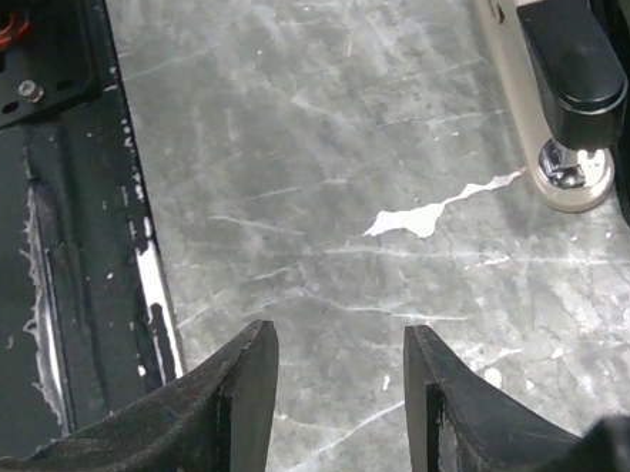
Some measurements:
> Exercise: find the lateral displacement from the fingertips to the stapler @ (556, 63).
right 3.0 in
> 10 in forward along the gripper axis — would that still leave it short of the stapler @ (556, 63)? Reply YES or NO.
NO
